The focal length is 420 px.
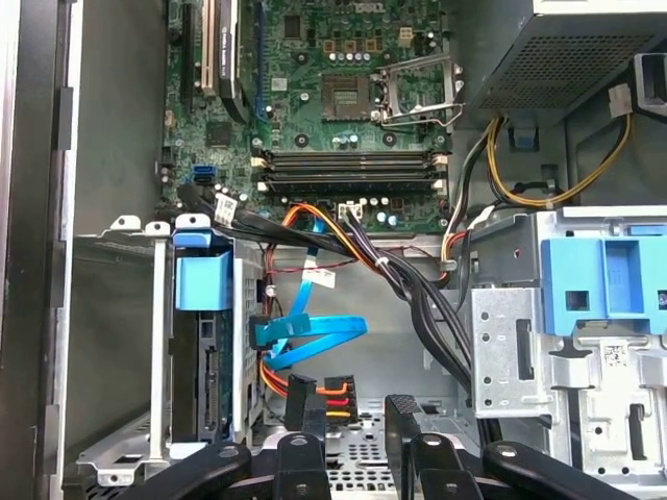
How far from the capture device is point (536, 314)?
19.6 centimetres

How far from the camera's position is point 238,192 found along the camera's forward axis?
0.35 meters

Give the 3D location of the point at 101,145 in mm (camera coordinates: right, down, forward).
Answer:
(-141, -67, 252)

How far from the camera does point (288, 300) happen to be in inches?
13.84

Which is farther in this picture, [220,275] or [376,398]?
[376,398]

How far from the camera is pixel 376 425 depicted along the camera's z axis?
31.5 centimetres

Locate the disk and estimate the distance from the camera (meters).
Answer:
(203,343), 0.206 meters

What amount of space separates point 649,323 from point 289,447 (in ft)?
0.58

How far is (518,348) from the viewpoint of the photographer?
0.20 m

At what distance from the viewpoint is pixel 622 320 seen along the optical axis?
0.20m

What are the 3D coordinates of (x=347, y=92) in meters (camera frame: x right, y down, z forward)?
(0.014, -0.141, 0.357)

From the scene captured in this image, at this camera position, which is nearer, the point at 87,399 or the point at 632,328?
the point at 632,328

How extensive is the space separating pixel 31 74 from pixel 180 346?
5.89 inches

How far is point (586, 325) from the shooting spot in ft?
0.64

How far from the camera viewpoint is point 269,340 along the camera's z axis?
0.519ft

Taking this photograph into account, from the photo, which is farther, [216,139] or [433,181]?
[216,139]

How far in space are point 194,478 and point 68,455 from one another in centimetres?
16.9

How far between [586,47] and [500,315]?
0.570 ft
